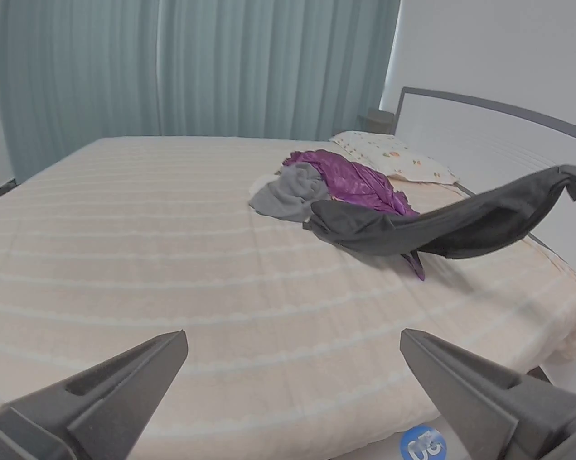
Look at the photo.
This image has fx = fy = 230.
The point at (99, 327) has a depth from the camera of 284 millimetres.
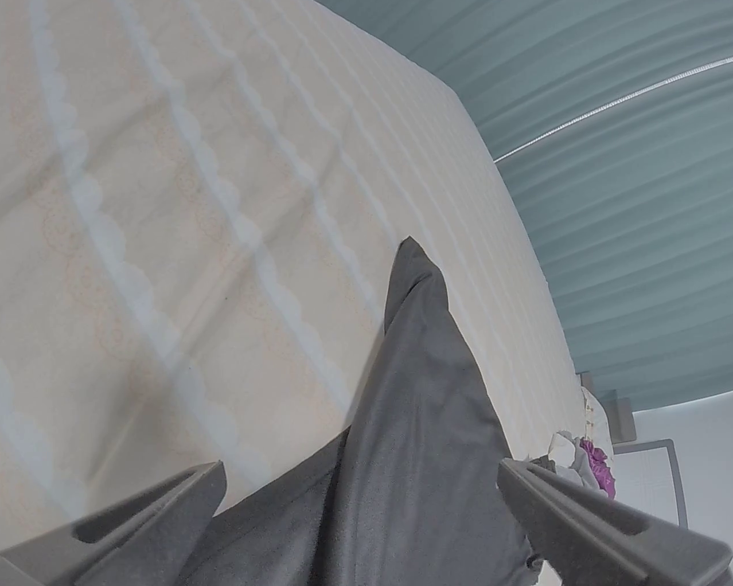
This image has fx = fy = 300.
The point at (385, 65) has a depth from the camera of 531 millimetres.
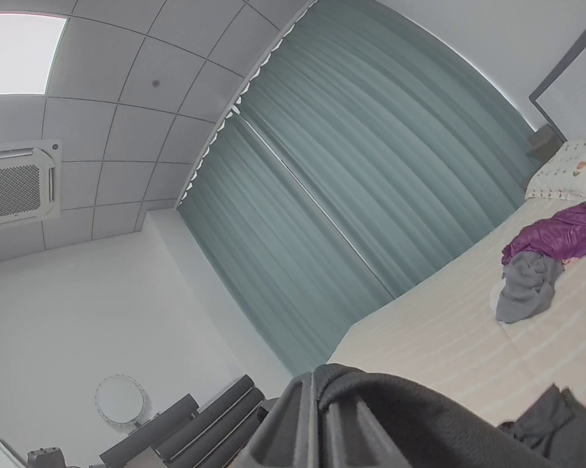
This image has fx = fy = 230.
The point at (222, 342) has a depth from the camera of 2409 millimetres.
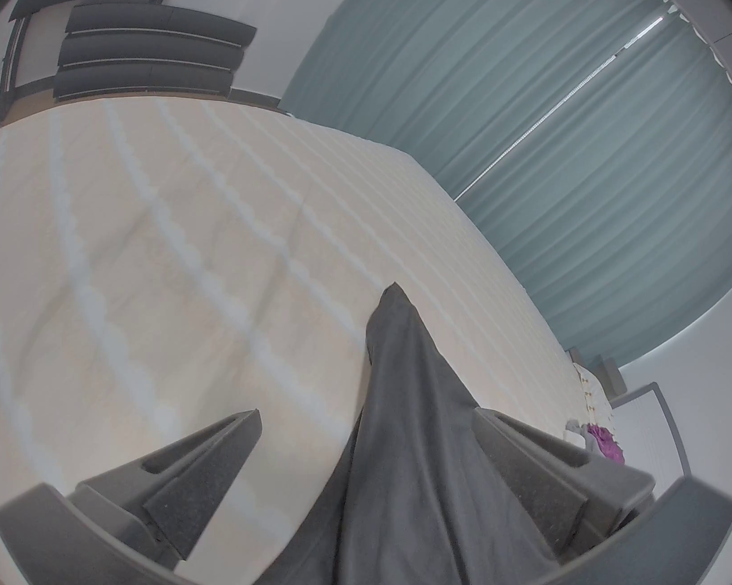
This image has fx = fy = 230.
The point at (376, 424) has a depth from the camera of 159 millimetres.
